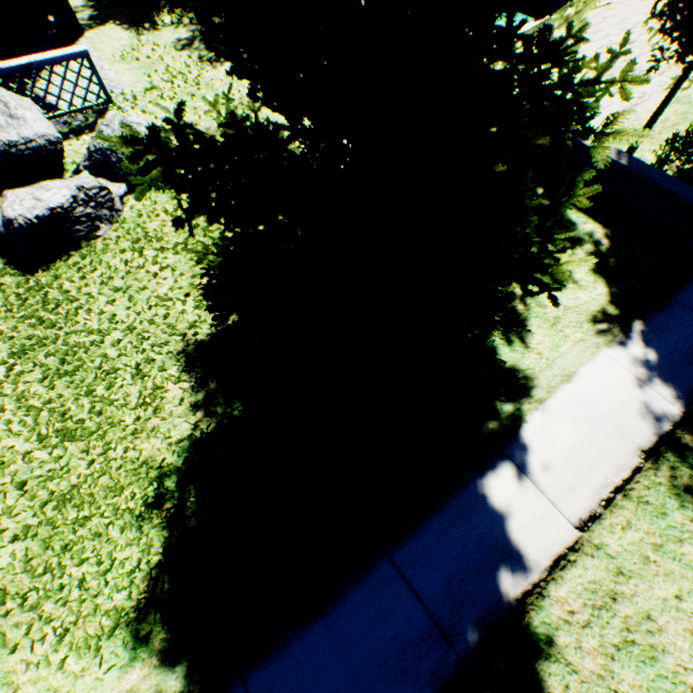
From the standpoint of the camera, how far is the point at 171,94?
27.9ft

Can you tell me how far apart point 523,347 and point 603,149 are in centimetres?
281

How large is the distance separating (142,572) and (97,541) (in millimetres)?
580

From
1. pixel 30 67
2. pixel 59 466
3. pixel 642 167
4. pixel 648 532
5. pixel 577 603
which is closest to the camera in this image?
pixel 577 603

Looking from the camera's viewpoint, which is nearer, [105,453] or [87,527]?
[87,527]

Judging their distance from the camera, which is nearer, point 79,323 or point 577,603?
point 577,603

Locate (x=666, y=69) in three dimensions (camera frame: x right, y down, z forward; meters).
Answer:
(9.04, -7.82, 9.79)

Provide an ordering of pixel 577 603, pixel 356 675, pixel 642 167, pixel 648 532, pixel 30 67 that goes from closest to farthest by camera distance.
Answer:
pixel 356 675
pixel 577 603
pixel 648 532
pixel 642 167
pixel 30 67

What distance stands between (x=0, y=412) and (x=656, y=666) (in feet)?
24.8

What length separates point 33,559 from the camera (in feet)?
11.7

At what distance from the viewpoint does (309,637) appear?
3217 mm

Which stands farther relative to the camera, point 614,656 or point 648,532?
point 648,532

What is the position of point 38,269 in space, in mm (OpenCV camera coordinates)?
(-4945, -1243, 5562)

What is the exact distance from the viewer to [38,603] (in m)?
3.36

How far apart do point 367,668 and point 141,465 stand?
313cm

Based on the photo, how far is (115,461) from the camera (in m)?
4.05

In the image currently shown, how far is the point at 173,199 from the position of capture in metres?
6.46

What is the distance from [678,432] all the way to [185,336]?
655 cm

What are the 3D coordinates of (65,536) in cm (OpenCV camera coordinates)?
(-295, 200, 364)

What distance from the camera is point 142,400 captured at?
4469 millimetres

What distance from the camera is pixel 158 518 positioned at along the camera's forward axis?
377 centimetres

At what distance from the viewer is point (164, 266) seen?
5.57 meters

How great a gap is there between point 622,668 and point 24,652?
548cm
